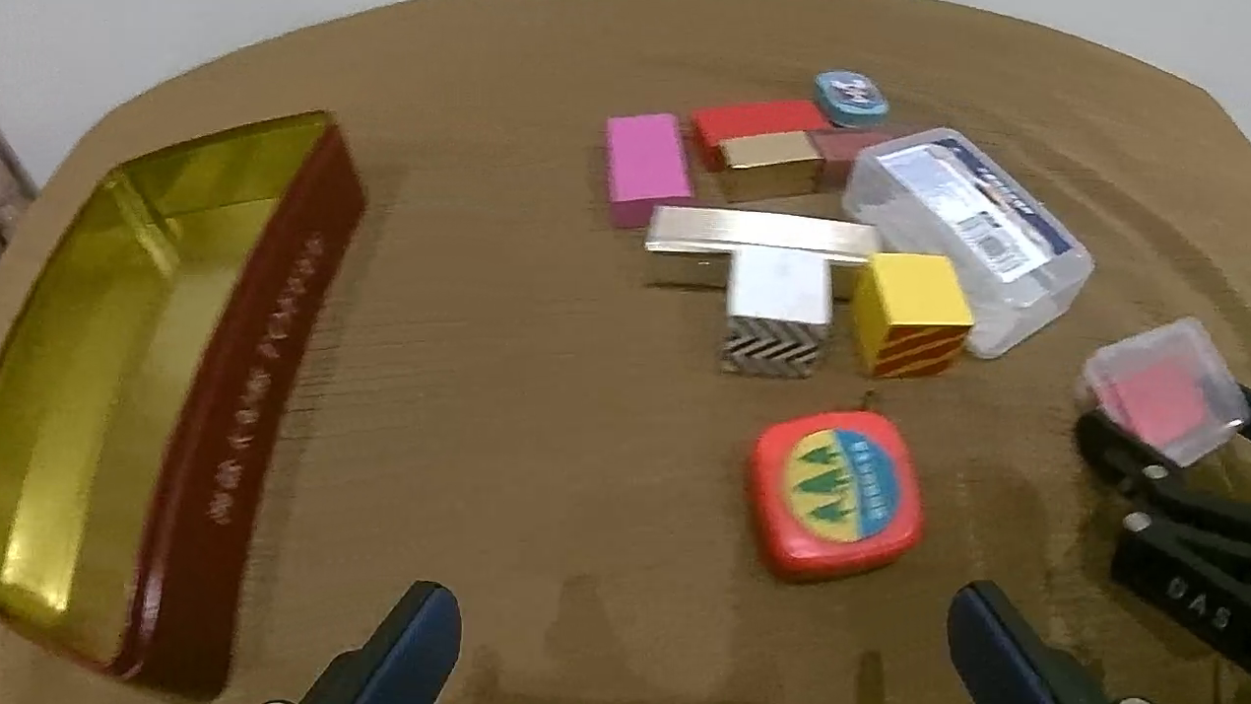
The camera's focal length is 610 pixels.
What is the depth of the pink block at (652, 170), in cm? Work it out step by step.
Physical size ≈ 2.9 cm
Edges: (609, 174), (686, 167)
Size in pixels = sqrt((686 - 609)^2 + (174 - 167)^2) = 77 px
Distance from the camera = focal length * physical size / size in pixels = 610 * 2.9 / 77 = 23.0 cm
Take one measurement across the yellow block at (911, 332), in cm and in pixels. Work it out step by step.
Physical size ≈ 3.9 cm
Edges: (909, 253), (913, 378)
Size in pixels = sqrt((913 - 909)^2 + (378 - 253)^2) = 125 px
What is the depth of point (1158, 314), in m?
0.207
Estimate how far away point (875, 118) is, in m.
0.234
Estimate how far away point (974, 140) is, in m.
0.253
